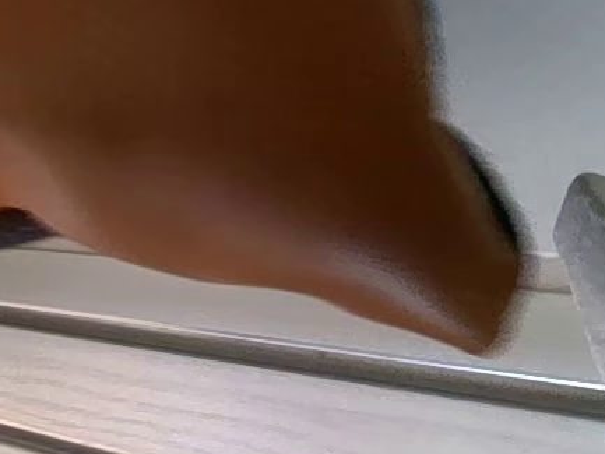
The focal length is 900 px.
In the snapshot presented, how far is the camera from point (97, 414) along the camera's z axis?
291mm

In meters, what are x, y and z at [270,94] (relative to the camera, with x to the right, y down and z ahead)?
(-0.005, -0.019, 0.129)

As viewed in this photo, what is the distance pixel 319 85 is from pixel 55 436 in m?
0.21

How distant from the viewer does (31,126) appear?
0.446ft

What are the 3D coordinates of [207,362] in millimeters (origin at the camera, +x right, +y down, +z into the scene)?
(-29, 41, 272)

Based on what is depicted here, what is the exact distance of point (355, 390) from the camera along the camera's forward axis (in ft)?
0.82

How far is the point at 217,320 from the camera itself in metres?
0.27

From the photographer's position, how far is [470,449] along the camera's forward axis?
237 mm

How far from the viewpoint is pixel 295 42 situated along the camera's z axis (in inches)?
5.02

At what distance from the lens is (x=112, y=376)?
0.29m

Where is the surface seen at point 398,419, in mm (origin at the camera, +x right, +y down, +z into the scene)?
(24, 51, 245)

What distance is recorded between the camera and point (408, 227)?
0.13 metres

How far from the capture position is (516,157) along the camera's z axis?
225 mm

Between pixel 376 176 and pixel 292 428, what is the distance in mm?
147

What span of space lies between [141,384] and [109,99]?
6.64 inches
